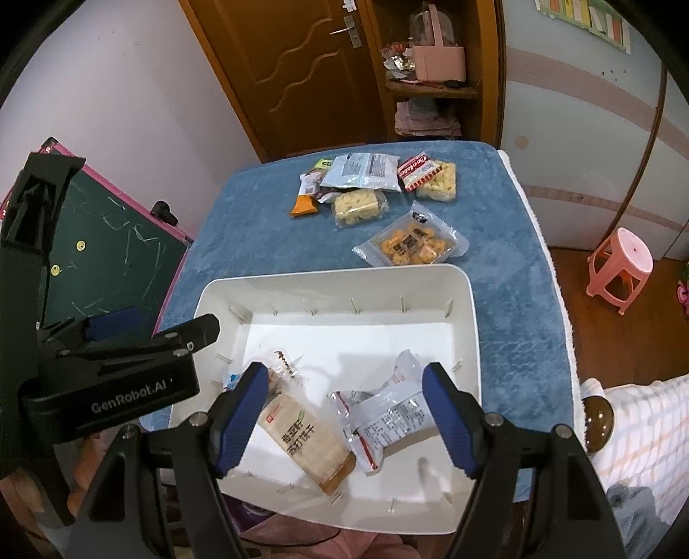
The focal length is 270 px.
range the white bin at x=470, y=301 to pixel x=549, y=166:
36.3 inches.
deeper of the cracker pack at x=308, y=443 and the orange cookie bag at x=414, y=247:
The orange cookie bag.
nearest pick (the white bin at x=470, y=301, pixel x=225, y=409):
Pixel x=225, y=409.
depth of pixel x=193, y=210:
43.2 inches.
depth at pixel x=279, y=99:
46.3 inches.
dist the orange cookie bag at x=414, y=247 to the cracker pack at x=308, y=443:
10.7 inches.
